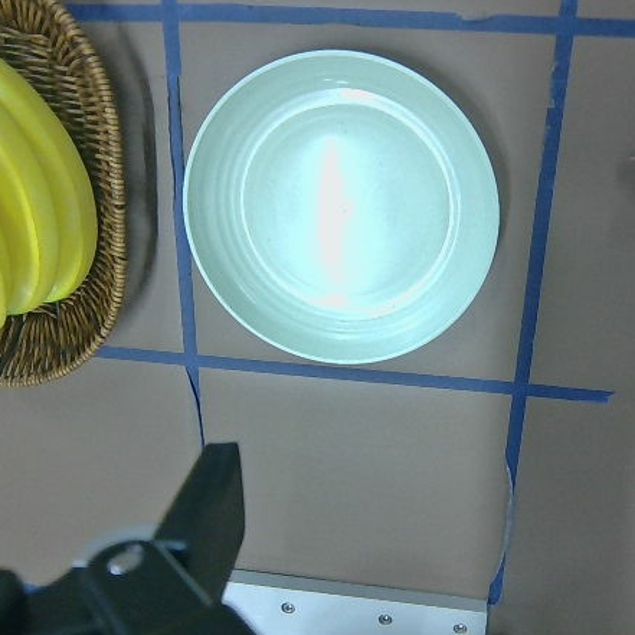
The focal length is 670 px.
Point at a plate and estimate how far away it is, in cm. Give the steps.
Position in the image: (343, 195)
Edges: (197, 135), (484, 279)
Size in the image = sqrt((484 - 197)**2 + (279 - 135)**2) = 321 px
Physical size ~ 19.7 cm
Distance = focal length * physical size / size in the image = 670 * 19.7 / 321 = 41.1 cm
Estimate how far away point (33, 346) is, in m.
0.47
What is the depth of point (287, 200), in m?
0.43
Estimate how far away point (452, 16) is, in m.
0.39
